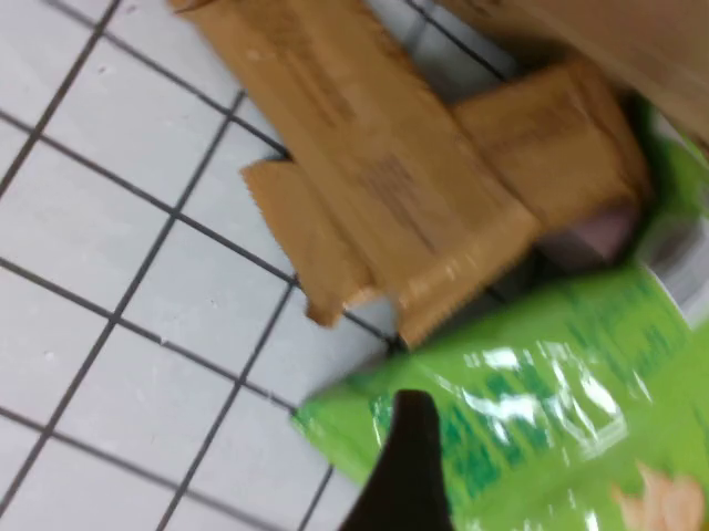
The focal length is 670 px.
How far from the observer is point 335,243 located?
0.254m

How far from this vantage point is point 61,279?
23.5 centimetres

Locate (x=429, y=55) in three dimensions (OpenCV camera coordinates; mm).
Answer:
(34, -96, 293)

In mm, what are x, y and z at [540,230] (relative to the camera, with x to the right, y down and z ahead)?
(70, -16, 248)

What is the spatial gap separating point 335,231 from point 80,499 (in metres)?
0.133

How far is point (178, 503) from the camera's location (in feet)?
0.828

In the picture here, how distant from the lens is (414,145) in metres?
0.245

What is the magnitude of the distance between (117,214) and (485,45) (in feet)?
0.575

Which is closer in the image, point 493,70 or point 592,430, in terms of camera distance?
point 592,430

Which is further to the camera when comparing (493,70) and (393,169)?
(493,70)

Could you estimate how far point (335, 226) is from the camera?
25.5 cm

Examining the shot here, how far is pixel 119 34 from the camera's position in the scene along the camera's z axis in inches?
9.64

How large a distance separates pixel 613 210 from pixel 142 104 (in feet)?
0.600

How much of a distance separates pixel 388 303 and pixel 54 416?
13.6 centimetres

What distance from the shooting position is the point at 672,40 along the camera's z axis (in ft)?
0.784

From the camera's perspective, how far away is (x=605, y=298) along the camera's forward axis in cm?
24.3

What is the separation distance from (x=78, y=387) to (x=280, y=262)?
86 mm

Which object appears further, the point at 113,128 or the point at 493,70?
the point at 493,70

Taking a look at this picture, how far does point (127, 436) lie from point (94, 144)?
106 mm

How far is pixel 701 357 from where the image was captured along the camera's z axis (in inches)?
9.42

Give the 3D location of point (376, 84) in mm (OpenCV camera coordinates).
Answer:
(9, -70, 246)
